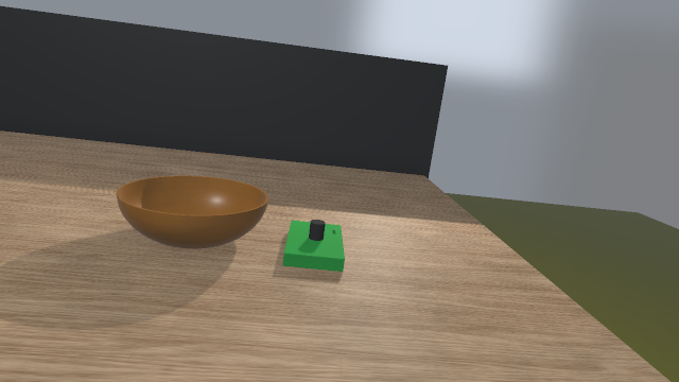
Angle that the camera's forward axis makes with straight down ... 76°
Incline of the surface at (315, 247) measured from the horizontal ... 0°
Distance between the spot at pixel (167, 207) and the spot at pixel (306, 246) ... 21cm
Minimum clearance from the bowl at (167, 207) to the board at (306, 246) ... 4cm
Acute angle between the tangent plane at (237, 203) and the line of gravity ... 33°
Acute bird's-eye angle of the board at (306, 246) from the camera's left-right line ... 88°
